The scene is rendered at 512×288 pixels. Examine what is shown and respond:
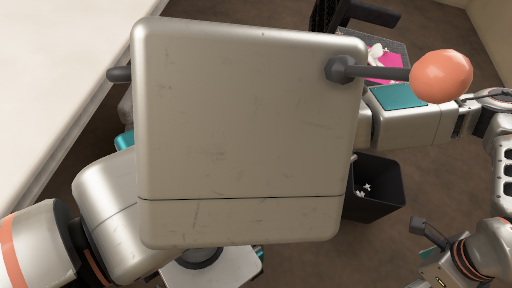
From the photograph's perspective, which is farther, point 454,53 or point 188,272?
point 188,272

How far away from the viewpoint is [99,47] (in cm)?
118.5

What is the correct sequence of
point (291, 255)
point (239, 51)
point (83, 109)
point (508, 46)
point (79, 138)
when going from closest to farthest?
point (239, 51) < point (83, 109) < point (291, 255) < point (79, 138) < point (508, 46)

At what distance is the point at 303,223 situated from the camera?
0.235 m

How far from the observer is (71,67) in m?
1.099

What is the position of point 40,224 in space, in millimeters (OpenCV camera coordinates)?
(-269, 101, 354)

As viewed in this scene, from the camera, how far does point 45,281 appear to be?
1.068ft

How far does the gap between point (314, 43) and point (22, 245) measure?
394mm

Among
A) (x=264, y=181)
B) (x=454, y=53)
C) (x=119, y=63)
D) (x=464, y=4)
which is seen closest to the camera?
(x=454, y=53)

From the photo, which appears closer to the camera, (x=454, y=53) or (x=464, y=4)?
(x=454, y=53)

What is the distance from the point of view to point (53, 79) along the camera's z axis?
105.2 centimetres

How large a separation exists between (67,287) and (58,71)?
97.0 cm

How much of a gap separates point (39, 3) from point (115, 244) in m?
1.427

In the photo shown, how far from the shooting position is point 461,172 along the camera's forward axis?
215.0cm

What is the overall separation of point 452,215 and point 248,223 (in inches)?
86.47

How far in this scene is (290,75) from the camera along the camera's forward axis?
0.198 meters

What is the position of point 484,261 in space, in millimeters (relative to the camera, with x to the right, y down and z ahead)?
(326, 168, 405)

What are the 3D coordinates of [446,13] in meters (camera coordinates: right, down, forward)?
(2.441, -1.672, 3.633)

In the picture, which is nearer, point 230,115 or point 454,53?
point 454,53

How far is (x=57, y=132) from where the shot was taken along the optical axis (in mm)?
941

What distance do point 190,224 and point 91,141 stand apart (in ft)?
5.960

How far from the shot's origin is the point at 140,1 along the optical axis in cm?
141.2

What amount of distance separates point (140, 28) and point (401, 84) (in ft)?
2.085
